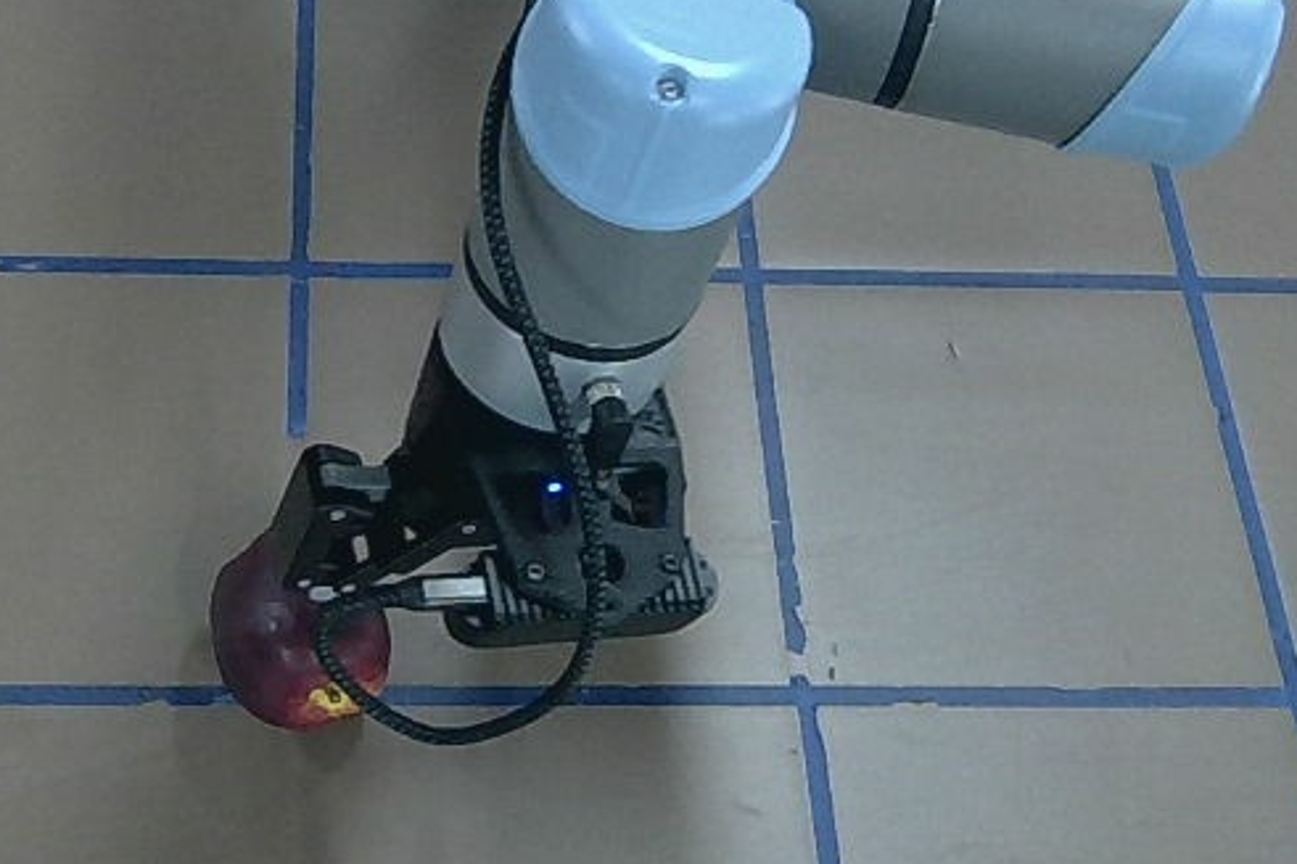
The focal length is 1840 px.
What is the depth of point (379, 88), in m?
1.03
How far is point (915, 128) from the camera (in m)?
1.04
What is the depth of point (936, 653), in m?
0.88
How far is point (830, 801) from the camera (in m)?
0.84
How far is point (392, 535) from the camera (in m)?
0.68
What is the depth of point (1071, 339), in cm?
97.4
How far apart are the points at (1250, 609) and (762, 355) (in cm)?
26.8
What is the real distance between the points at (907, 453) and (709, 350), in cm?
11.3
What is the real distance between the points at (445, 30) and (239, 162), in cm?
15.0
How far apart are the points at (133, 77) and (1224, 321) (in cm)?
60.8
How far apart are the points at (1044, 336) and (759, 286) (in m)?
0.15
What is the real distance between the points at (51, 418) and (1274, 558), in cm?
61.0
